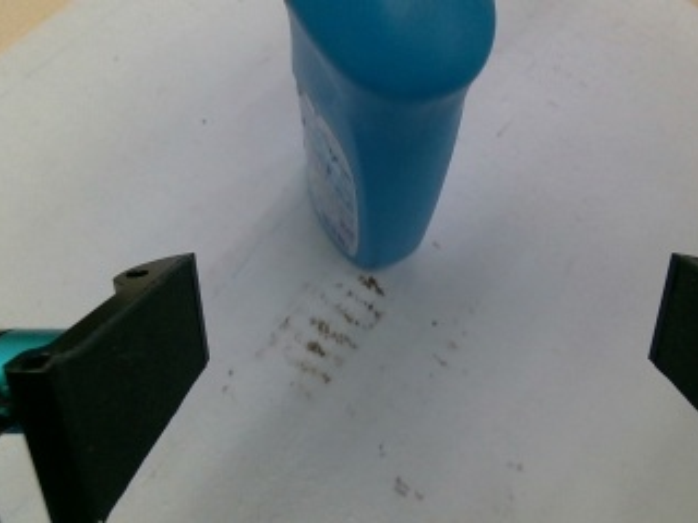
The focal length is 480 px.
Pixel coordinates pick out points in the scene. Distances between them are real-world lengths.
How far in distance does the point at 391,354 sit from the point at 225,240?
4.36 inches

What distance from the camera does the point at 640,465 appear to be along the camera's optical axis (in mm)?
235

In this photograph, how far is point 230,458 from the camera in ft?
0.78

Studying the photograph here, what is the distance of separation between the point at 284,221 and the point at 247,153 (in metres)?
0.05

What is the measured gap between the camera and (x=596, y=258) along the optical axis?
267mm

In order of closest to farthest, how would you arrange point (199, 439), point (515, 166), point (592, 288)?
1. point (199, 439)
2. point (592, 288)
3. point (515, 166)

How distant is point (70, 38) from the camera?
1.014ft

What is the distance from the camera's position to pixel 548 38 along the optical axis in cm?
31.1

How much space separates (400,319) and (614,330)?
4.78 inches

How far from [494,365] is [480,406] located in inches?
0.91

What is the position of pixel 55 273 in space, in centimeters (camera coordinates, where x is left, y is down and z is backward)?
(15.5, 0.6, -26.3)

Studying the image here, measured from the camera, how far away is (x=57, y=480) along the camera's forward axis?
0.210 feet

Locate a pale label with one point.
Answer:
(328, 164)

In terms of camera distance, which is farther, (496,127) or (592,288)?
(496,127)

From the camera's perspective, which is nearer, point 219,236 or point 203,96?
point 219,236

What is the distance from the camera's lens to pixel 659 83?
30.1cm

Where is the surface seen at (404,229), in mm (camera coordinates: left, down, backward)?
(-25, -14, -212)

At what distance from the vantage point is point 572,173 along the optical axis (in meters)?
0.28
